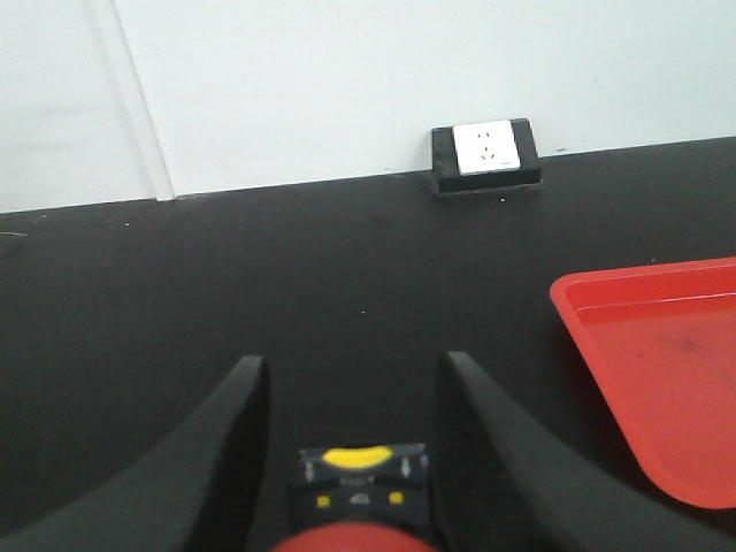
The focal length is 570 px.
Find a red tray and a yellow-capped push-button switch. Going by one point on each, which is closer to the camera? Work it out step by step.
Red tray: pixel (652, 328), depth ~ 54.1 cm
Yellow-capped push-button switch: pixel (349, 459), depth ~ 10.4 cm
Comparison: 10.4 < 54.1
Closer: yellow-capped push-button switch
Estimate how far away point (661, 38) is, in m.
0.810
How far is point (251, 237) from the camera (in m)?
0.784
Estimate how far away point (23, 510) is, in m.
0.452
